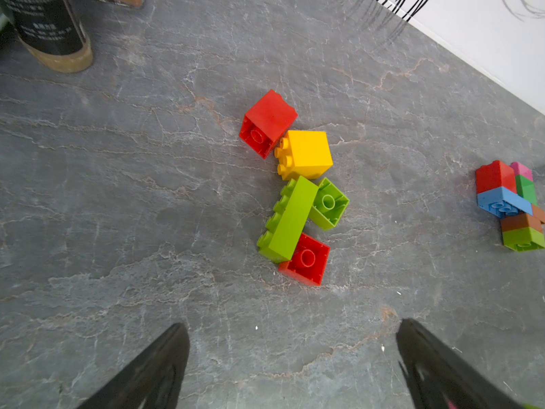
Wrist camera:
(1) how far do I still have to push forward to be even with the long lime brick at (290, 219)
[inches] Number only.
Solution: 3.6
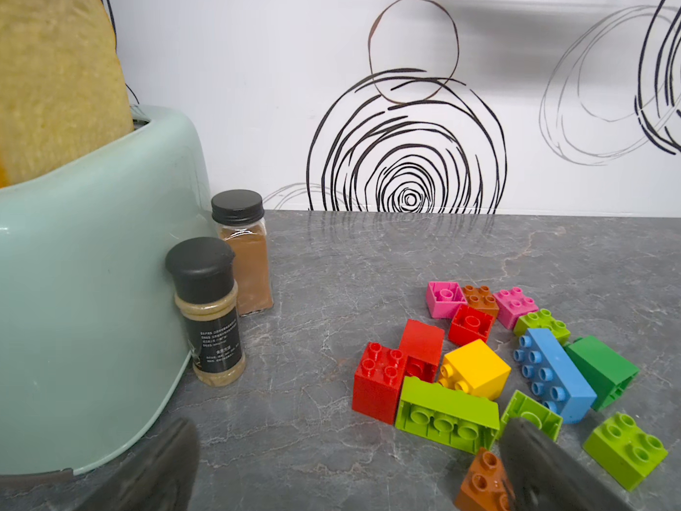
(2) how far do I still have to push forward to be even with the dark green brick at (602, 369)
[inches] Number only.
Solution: 4.9
